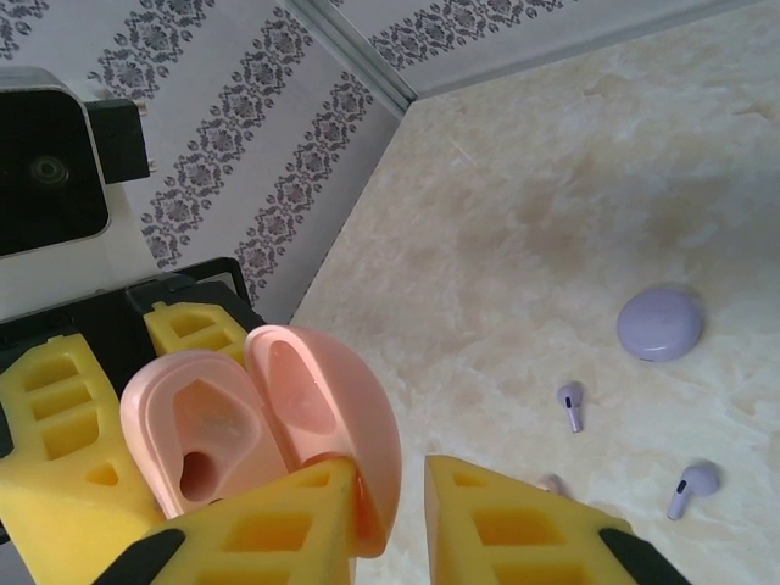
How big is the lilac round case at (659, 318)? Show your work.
Physical size ≈ 4.8 cm
Endpoints: (659, 288), (659, 361)
Size in pixels = 361 - 288 = 73 px
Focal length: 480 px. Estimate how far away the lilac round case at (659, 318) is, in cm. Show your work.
Depth = focal length × physical size / size in pixels = 480 × 4.8 / 73 = 31.6 cm
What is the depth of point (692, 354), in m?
0.298
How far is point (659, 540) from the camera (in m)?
0.265
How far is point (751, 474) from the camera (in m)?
0.250
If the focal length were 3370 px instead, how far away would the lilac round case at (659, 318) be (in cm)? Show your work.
Depth = focal length × physical size / size in pixels = 3370 × 4.8 / 73 = 221.6 cm
